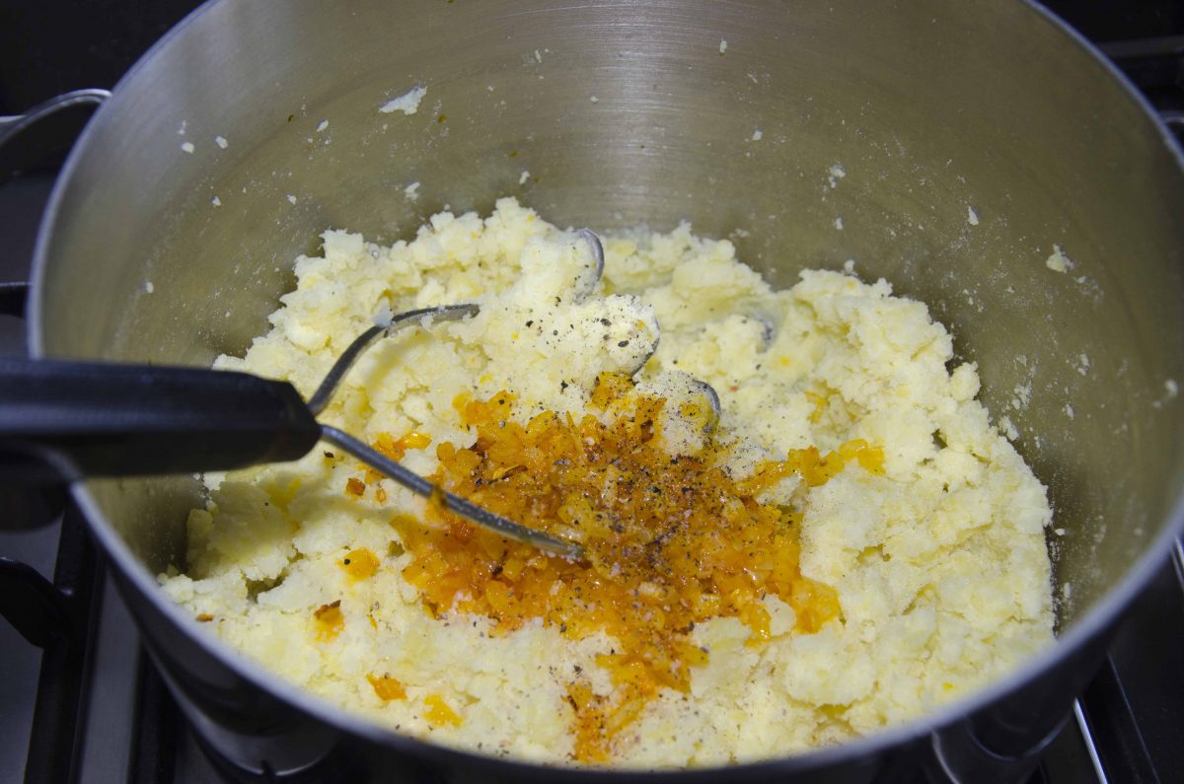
1. Need to know how long the mashed potato is before moving on. Reply in plain English.
Roughly 198 millimeters at its longest.
2. Estimate the real-world distance between the mashed potato near column 551, row 348 and the metal masher head near column 409, row 475. Reply in plain English.
70 millimeters
3. Estimate the distance from the camera to the metal masher head. Reply in plain English.
Depth: 319 millimeters.
4. How far away from the viewer does the mashed potato sit? Reply in plain English.
Somewhere near 375 millimeters.
